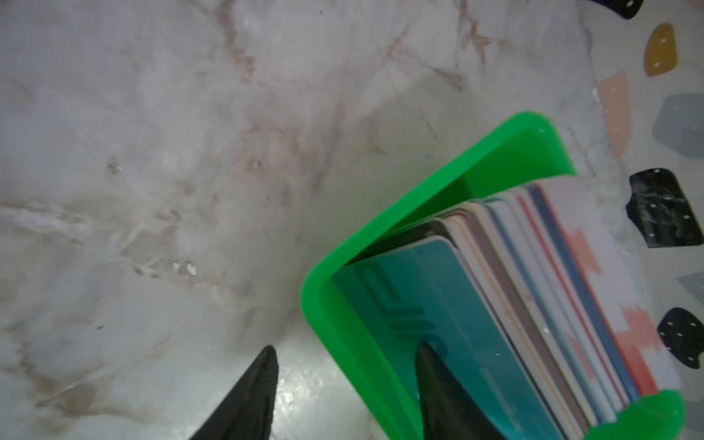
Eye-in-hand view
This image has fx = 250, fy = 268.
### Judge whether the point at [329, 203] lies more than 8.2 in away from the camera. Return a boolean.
False

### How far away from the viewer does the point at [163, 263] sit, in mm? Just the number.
103

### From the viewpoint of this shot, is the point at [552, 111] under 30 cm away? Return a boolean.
True

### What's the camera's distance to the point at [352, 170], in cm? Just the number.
11

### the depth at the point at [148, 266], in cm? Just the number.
10

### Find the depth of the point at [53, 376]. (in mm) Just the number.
98

